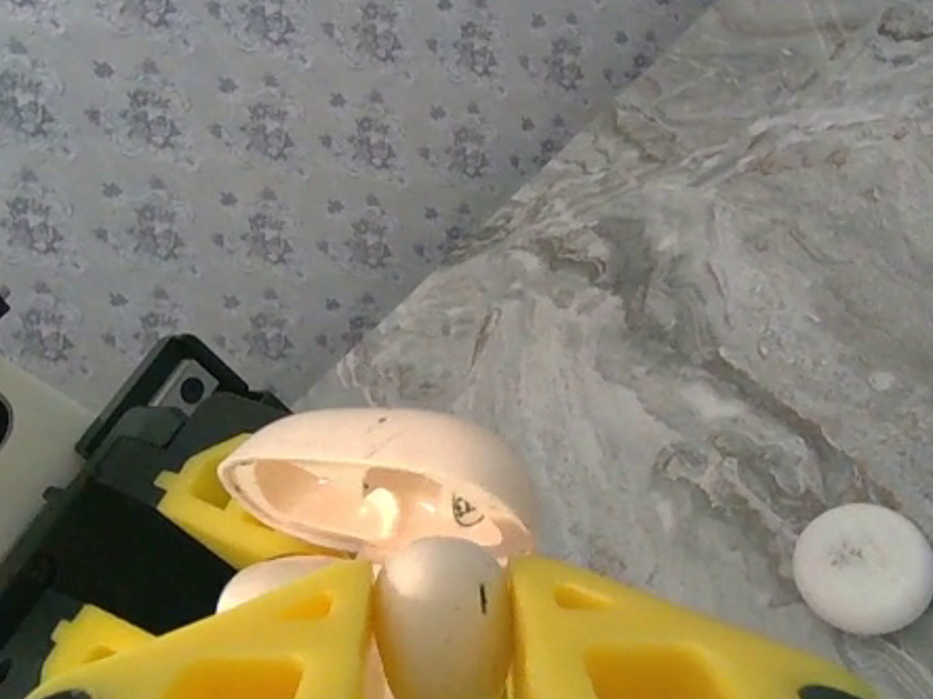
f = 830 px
Prompt: Is the disc most distant from the right or left edge of the photo?
Response: left

Prompt: Starting at the middle of the photo, does the path to the disc head away from or towards the left border?
Response: away from

